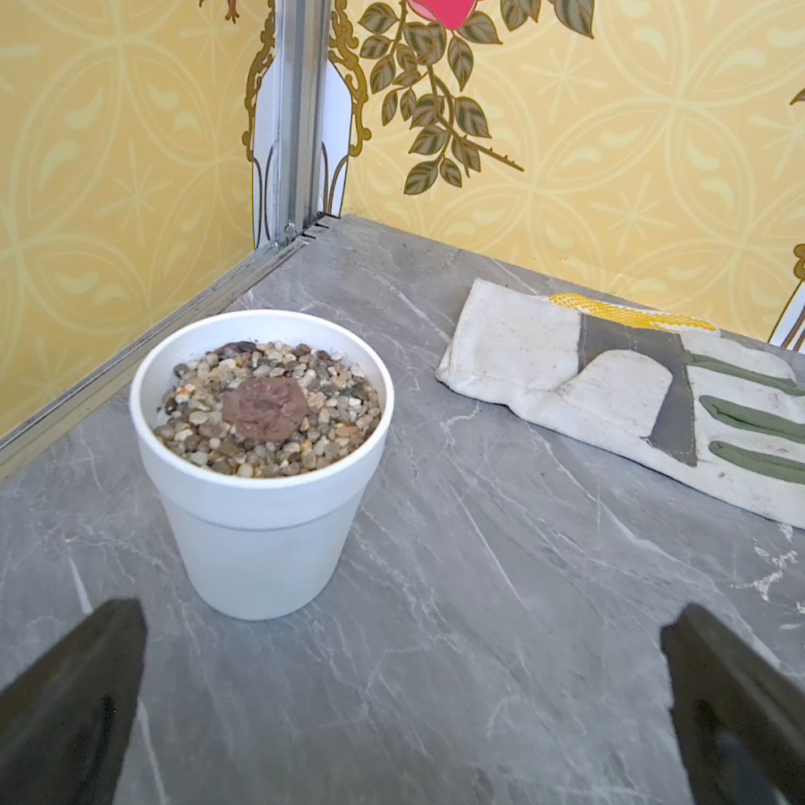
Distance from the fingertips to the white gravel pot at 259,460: 0.102 m.
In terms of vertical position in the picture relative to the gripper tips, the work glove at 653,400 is further up.
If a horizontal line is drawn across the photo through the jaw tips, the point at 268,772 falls below it.
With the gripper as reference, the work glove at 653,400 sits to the right.
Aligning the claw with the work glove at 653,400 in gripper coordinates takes 0.169 m right and 0.111 m down.
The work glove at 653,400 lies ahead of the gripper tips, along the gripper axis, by 0.231 m.
